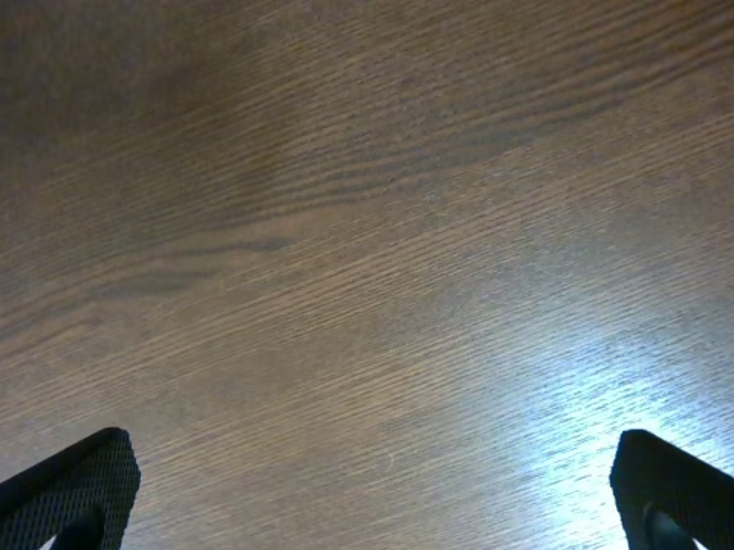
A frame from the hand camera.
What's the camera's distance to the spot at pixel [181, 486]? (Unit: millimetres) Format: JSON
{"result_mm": 251}
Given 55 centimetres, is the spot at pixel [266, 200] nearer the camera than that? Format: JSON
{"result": true}
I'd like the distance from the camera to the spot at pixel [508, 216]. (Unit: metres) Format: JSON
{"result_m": 0.232}
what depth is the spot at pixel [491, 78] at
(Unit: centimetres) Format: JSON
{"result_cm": 22.5}
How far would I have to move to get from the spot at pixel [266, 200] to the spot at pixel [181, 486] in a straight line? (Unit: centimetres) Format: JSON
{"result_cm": 15.1}
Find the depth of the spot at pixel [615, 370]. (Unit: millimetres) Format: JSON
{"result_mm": 239}
